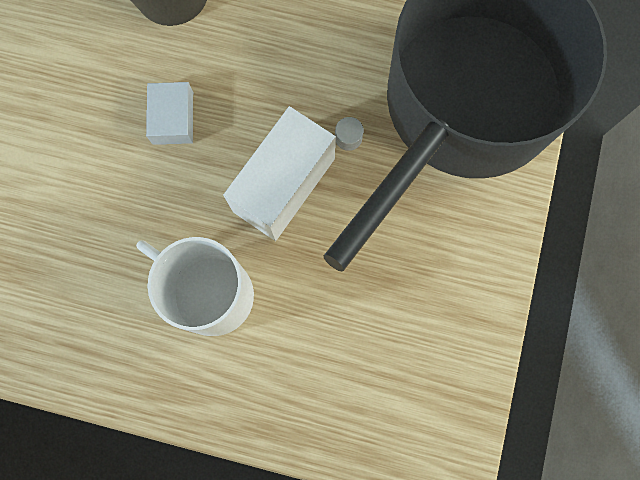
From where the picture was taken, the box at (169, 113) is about 70.2 cm away.
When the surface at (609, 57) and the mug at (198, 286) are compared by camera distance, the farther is the surface at (609, 57).
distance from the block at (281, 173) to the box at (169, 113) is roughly 15.4 cm
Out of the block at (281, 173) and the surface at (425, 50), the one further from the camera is the surface at (425, 50).
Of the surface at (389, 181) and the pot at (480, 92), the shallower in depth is the surface at (389, 181).
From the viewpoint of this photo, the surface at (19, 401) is 67.3 cm away.
